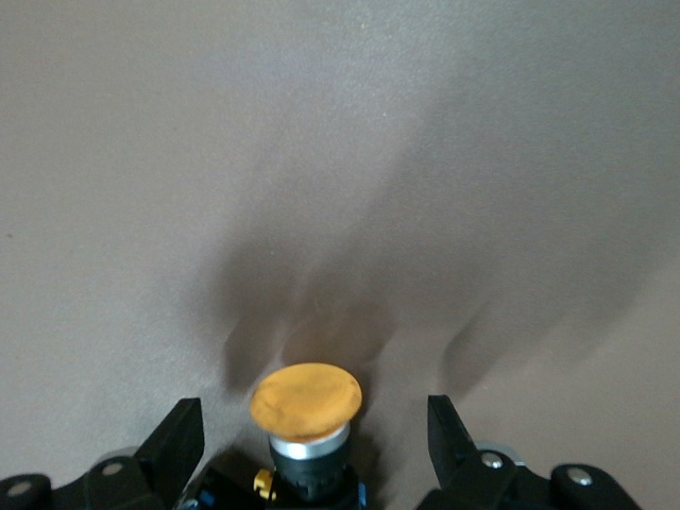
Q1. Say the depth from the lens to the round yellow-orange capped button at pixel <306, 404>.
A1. Looks like 13.6 cm.

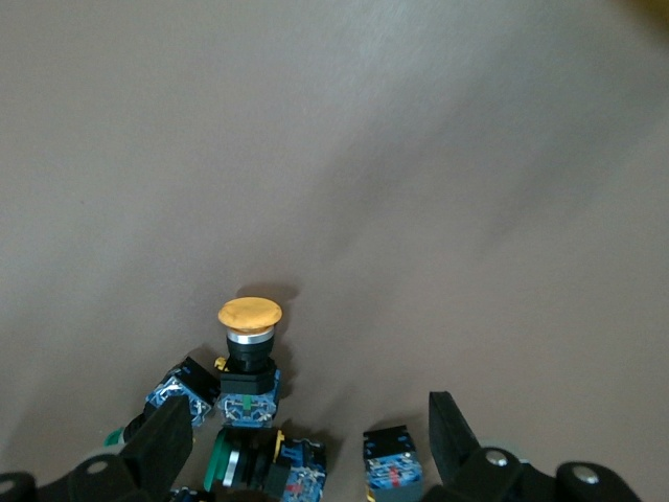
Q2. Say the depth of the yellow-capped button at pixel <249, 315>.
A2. Looks like 24.2 cm.

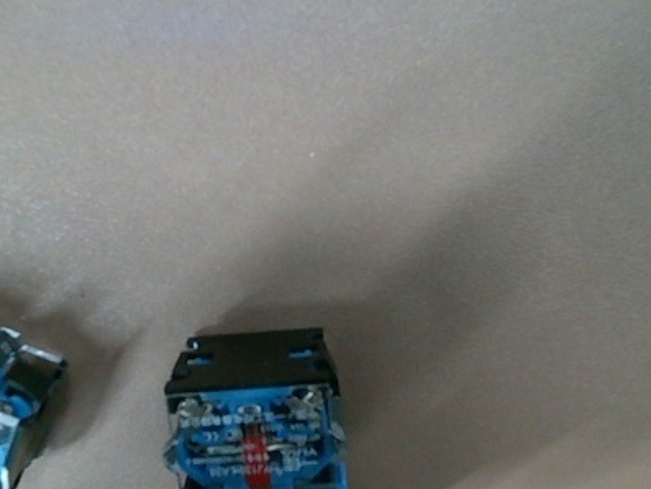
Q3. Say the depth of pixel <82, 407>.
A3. Looks like 15.0 cm.

